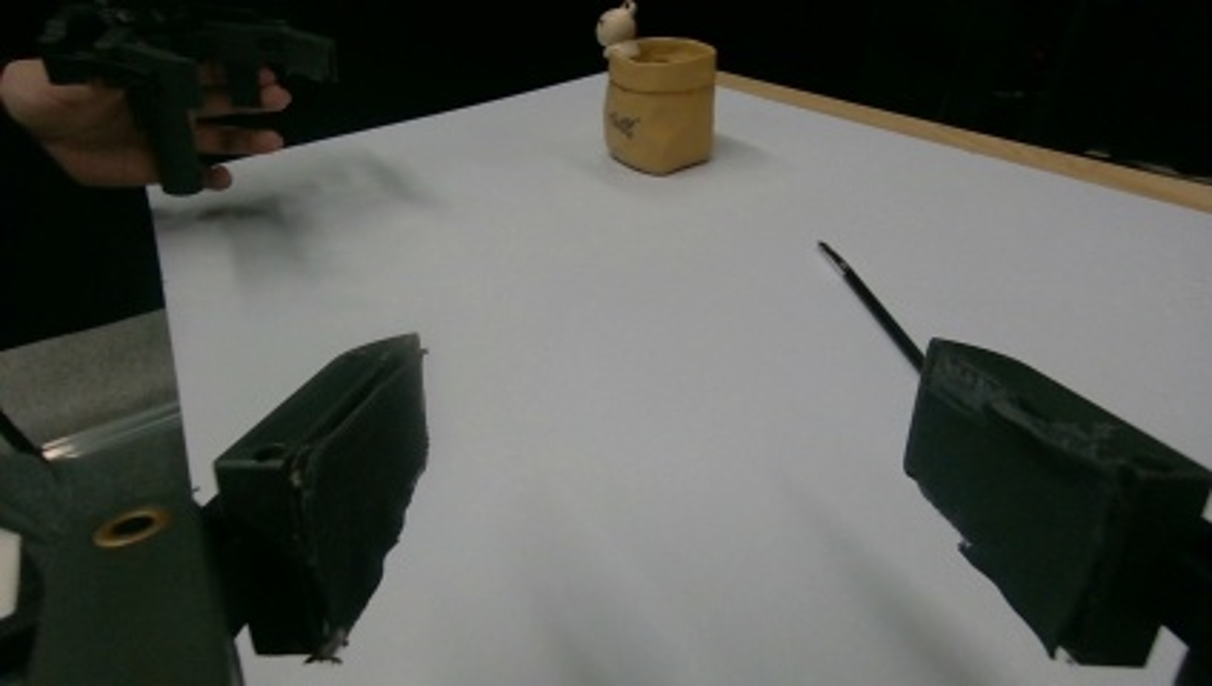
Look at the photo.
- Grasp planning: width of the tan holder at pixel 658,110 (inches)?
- That'd be about 2.9 inches.
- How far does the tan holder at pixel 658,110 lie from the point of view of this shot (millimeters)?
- Roughly 416 millimeters from the viewpoint.
